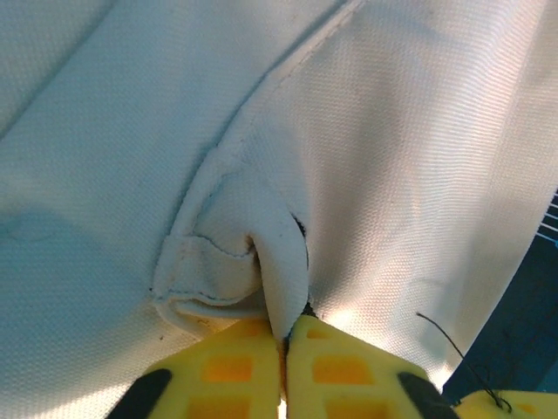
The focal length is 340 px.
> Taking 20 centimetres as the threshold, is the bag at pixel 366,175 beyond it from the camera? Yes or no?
no
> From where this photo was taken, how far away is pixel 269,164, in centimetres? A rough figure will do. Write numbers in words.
nine centimetres
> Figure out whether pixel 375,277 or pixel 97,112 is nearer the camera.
pixel 97,112
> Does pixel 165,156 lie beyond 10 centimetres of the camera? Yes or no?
no
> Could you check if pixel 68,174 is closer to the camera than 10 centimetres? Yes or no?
yes
